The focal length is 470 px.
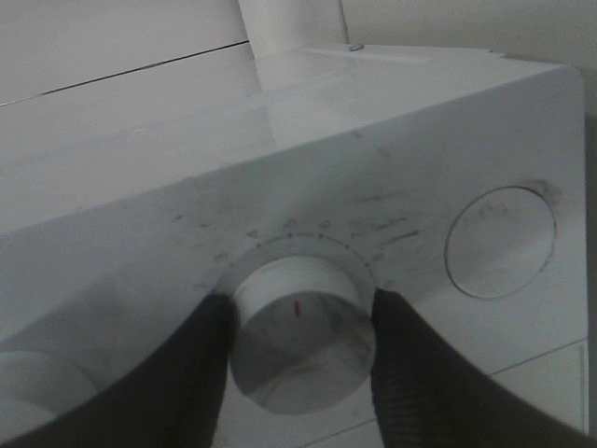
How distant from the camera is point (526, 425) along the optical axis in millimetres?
65

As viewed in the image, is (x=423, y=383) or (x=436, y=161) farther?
(x=436, y=161)

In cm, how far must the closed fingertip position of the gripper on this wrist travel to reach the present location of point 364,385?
3.8

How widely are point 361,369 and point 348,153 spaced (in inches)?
2.11

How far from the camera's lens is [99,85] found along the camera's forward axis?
31.83 inches

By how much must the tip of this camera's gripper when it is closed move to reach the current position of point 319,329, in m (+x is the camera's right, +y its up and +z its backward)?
(0.005, 0.002, 0.010)

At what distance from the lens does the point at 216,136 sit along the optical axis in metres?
0.142

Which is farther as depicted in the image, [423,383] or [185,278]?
[185,278]

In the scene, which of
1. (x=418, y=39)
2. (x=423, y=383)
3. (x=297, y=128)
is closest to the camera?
(x=423, y=383)

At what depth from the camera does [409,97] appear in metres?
0.132

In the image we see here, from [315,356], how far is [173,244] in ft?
0.145

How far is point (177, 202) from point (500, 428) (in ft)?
0.265

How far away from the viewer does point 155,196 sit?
0.111m

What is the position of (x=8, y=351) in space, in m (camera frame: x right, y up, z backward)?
(-0.070, -0.035, -0.114)

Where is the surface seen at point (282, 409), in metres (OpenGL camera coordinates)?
(-0.004, -0.051, -0.117)

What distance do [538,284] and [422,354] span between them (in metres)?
0.077

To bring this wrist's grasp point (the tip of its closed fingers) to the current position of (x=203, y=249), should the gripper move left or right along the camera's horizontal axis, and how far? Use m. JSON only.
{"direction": "left", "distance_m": 0.024}

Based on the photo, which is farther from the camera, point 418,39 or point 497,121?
point 418,39

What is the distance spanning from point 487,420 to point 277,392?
0.060 metres

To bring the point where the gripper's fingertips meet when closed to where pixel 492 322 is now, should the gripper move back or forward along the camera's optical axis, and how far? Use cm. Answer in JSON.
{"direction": "forward", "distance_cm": 2.5}

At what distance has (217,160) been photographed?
0.119 metres

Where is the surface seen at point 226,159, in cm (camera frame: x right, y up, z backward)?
(-1.8, 1.2, -11.8)

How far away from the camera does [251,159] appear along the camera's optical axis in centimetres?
11.4

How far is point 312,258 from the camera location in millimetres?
123

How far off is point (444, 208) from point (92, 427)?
0.099m

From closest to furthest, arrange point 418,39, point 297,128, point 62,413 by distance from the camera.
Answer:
point 62,413 < point 297,128 < point 418,39

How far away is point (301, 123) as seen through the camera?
0.438 feet
